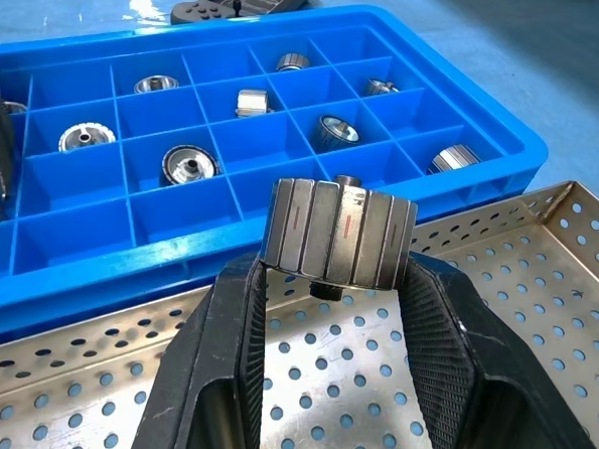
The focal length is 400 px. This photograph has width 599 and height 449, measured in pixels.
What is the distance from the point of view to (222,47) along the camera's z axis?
0.968ft

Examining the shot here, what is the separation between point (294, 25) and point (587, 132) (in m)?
0.253

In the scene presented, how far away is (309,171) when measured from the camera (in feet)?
0.785

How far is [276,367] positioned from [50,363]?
0.104 metres

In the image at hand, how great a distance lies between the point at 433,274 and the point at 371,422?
12.9cm

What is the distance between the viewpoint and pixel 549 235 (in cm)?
26.0

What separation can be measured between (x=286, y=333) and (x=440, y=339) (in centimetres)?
14.2

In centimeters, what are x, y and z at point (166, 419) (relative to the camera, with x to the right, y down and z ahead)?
(-1.8, 2.7, 5.4)

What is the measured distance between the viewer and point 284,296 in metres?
0.209

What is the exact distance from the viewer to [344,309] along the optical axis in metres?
0.217

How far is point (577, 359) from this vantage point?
8.10 inches

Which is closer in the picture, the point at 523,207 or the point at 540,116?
the point at 523,207

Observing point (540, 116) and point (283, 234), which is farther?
point (540, 116)

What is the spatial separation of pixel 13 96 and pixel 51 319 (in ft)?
0.596

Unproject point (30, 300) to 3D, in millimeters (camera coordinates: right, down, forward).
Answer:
(-108, 31, 153)

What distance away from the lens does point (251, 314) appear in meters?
0.071

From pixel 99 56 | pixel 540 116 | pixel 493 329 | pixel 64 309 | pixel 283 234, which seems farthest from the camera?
pixel 540 116

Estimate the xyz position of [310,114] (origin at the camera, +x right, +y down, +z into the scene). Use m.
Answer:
(0.008, -0.075, 0.268)

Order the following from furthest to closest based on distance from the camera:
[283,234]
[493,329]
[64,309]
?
[64,309] → [283,234] → [493,329]

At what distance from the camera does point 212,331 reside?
6.6 centimetres

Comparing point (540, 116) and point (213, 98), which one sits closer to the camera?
point (213, 98)

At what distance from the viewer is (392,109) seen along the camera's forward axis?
11.32 inches

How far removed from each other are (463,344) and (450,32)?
463 mm
